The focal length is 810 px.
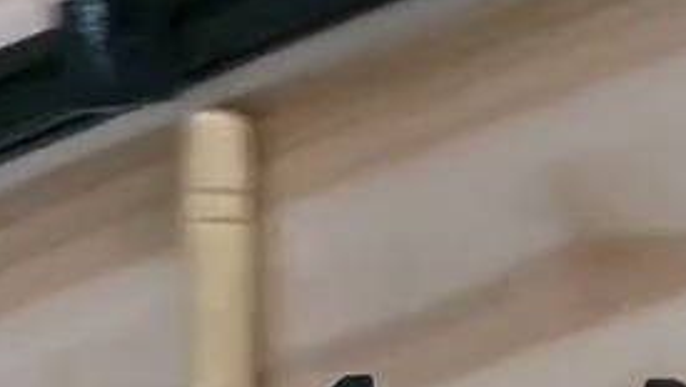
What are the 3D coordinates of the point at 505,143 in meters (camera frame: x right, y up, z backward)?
(0.042, 0.013, -0.208)

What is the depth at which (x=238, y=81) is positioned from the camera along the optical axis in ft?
0.720

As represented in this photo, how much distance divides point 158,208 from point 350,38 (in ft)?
0.221

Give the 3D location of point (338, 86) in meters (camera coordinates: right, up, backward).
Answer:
(-0.001, 0.027, -0.216)

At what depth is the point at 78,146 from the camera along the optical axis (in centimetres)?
22.5

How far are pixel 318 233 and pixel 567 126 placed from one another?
70 mm

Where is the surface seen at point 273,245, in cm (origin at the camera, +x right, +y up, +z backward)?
(-1.8, -1.4, -21.5)

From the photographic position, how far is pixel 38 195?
22.6cm

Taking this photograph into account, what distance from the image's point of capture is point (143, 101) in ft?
0.669

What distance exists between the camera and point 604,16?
0.674 ft

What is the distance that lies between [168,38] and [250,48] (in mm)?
20

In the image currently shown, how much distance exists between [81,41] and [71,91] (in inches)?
0.50

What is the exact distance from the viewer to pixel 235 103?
0.219m

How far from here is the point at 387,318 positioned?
0.209m

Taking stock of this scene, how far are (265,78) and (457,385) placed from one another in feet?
0.309

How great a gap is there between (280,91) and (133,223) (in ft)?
0.172

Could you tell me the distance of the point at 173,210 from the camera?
0.220 meters

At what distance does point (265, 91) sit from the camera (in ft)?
0.716
